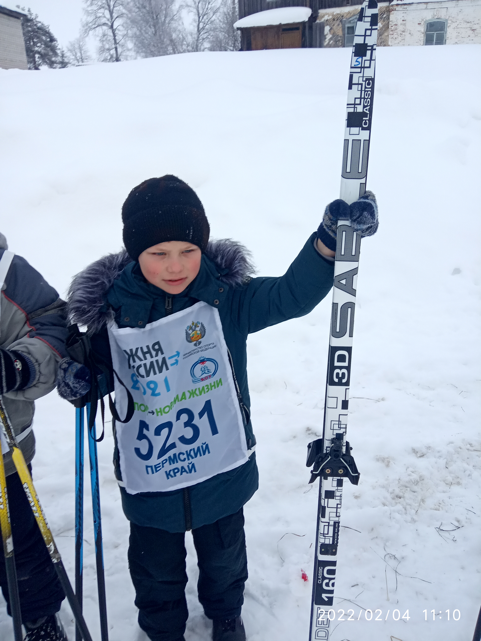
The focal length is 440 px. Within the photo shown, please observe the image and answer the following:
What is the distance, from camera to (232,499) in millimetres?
1663

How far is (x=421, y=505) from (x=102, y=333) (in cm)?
206

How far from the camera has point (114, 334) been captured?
5.01ft

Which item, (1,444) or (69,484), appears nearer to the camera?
(1,444)

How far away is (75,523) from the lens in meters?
1.89

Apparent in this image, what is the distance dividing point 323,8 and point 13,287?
20.6 meters

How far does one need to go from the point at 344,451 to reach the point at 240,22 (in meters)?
20.4

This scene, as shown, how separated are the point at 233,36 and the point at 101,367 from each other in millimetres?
30764

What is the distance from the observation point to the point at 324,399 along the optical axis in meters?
3.37

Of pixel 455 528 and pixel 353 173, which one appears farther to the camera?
pixel 455 528

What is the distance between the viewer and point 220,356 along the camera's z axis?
1604mm

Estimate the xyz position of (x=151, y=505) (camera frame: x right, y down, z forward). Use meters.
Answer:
(-0.33, 0.68, 1.61)

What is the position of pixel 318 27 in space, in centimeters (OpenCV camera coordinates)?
(313, -1180, 1767)

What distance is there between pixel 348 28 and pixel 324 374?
61.6 feet

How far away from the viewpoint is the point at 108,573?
7.30 feet

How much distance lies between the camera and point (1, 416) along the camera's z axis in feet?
4.72

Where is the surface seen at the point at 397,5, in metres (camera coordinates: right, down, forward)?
(6.05, -12.12, 16.86)

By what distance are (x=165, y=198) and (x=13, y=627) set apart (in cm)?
157

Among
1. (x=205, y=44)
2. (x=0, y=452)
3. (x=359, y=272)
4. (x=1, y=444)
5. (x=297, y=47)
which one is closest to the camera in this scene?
(x=0, y=452)

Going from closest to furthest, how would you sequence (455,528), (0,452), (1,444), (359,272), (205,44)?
(0,452)
(1,444)
(455,528)
(359,272)
(205,44)

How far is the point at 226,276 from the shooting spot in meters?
1.61

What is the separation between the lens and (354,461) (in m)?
1.54

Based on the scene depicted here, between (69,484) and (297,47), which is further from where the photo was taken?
(297,47)
